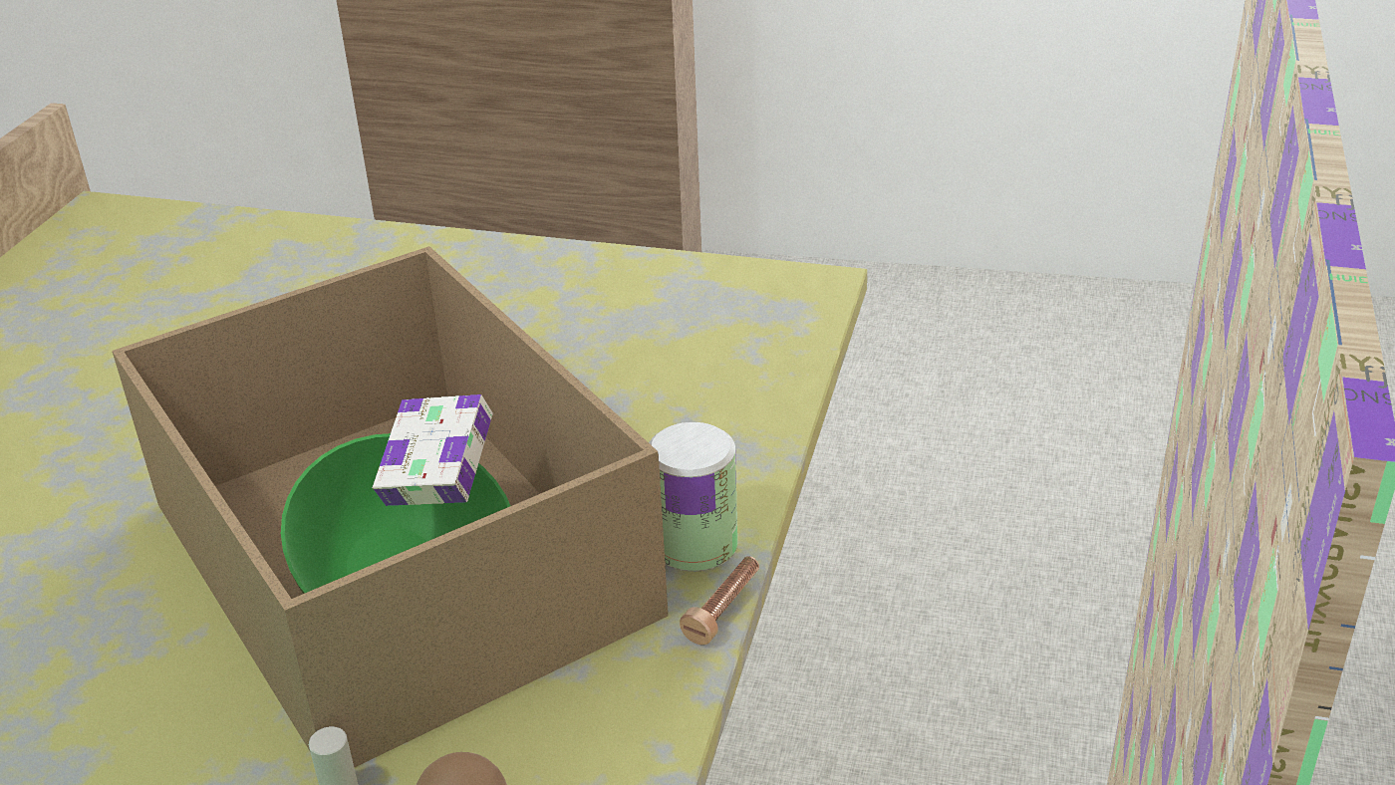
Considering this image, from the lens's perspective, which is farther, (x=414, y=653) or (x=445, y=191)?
(x=445, y=191)

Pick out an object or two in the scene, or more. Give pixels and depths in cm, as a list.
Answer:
- box [433, 450]: 123.8 cm

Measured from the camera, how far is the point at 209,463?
1408 mm

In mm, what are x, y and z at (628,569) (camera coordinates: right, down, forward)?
(-55, 140, 1209)

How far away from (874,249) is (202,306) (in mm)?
2129

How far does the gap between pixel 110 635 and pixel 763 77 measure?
2392 mm

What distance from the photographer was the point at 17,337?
1.657 meters

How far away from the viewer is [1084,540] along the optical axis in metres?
2.754

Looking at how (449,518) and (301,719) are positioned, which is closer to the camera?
(301,719)

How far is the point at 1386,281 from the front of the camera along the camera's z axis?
3377 millimetres

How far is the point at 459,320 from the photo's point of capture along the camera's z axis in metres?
1.419

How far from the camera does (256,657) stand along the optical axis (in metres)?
1.219

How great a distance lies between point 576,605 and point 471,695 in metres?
0.105

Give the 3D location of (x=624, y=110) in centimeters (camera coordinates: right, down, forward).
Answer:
(-14.0, -53.9, 291.7)

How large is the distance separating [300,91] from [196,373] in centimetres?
244.2

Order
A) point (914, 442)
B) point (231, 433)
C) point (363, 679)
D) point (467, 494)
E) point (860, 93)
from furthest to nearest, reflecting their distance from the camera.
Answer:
1. point (860, 93)
2. point (914, 442)
3. point (231, 433)
4. point (467, 494)
5. point (363, 679)

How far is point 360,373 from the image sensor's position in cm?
145.6

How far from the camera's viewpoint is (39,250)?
181.7 cm
